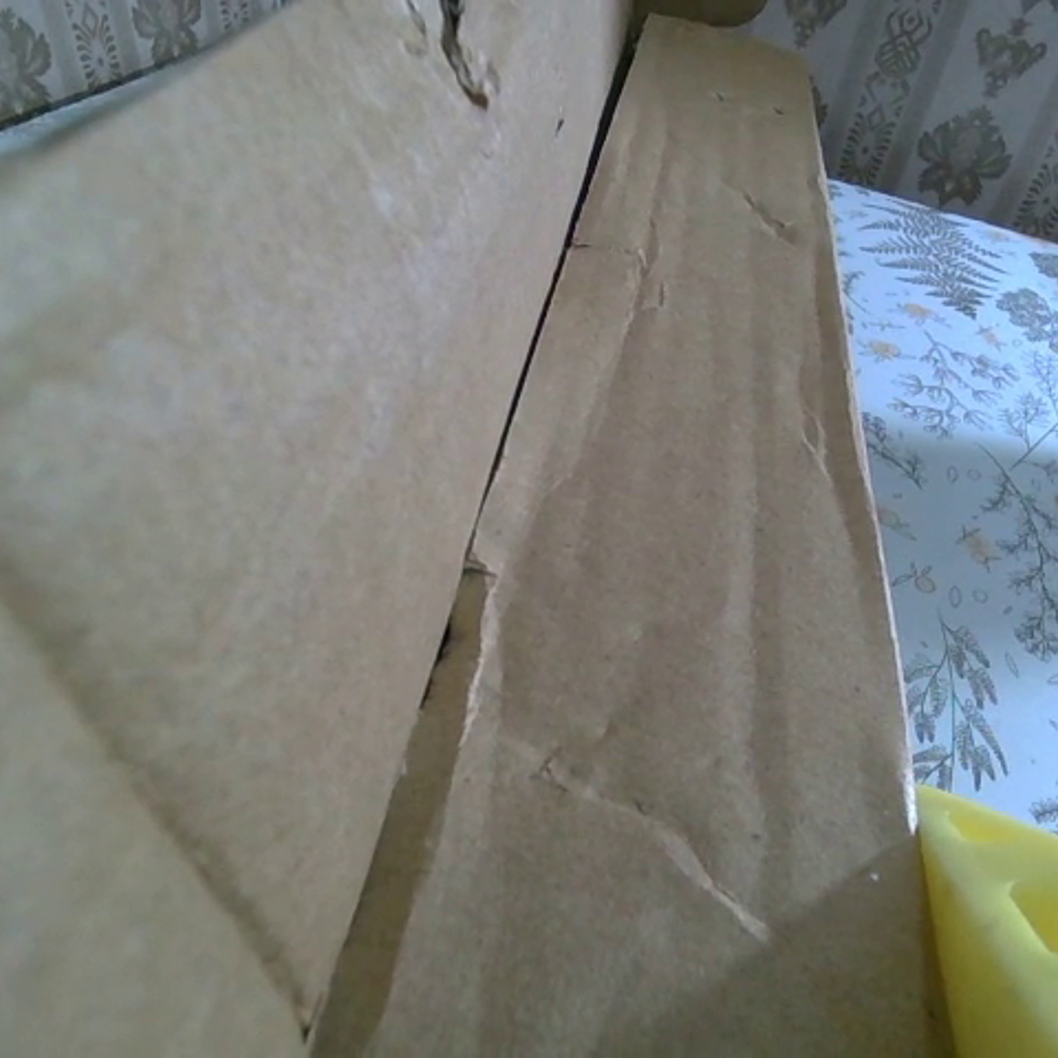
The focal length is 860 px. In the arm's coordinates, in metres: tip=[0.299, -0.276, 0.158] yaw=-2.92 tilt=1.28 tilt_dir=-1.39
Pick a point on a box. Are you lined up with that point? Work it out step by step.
Box: pixel (673, 554)
Spot straight below the gripper: (630, 844)
Gap right in the picture ~ 0.002 m
Gap up in the picture ~ 0.019 m
Picture right, in the arm's axes = (cos(yaw), sin(yaw)) = (cos(-2.92), sin(-2.92)) = (-0.976, -0.220)
Picture up, in the arm's axes = (-sin(yaw), cos(yaw)) = (0.220, -0.976)
Move = gap right * picture right + gap up * picture up = 0.002 * (-0.976, -0.220) + 0.019 * (0.220, -0.976) = (0.002, -0.019) m
Goal = tip + move = (0.299, -0.276) + (0.002, -0.019) = (0.301, -0.295) m
Length of the move = sqrt(0.002**2 + (-0.019)**2) = 0.019 m
Lined up (within 0.02 m)? 0.019 < 0.02, so yes
